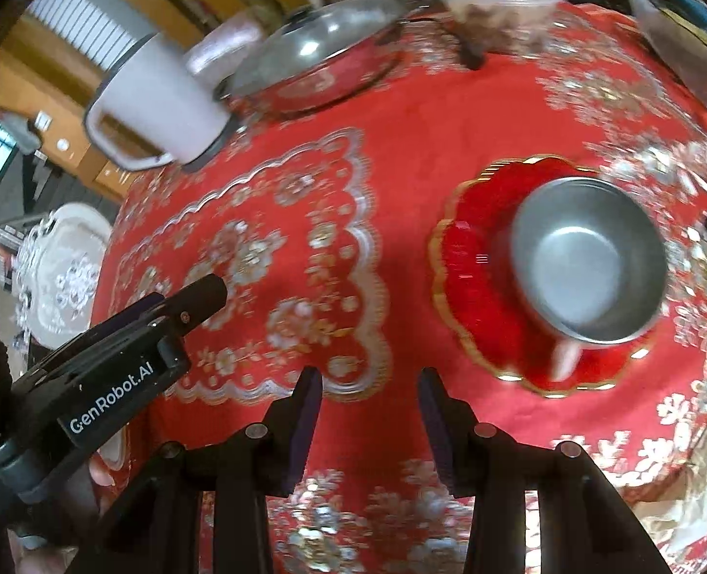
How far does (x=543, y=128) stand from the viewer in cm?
20.4

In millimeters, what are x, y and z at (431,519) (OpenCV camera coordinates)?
(51, 156, 152)

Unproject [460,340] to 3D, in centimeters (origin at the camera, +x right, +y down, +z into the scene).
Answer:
(6.2, 3.1, 16.3)

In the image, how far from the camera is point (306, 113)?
1.136 feet

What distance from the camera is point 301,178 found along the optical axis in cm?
30.1

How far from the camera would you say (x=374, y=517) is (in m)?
0.17

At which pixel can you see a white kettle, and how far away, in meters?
(160, 98), 0.302 meters

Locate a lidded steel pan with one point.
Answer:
[315,55]

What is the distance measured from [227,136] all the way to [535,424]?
536mm

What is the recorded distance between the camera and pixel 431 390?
99 millimetres

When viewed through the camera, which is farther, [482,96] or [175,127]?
[175,127]

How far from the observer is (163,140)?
36.5cm

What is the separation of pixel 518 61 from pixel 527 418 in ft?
1.23

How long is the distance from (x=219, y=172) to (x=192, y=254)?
0.13 m

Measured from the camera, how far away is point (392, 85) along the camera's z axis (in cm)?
29.9

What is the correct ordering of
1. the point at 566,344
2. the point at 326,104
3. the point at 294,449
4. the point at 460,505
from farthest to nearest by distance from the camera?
the point at 326,104 → the point at 460,505 → the point at 566,344 → the point at 294,449

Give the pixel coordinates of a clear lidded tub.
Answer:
[499, 1]

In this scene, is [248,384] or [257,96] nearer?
[248,384]

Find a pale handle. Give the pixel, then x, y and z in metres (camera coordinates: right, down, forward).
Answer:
[566,359], at (0.107, 0.036, 0.120)

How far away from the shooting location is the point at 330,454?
19.8cm

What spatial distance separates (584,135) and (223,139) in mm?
490
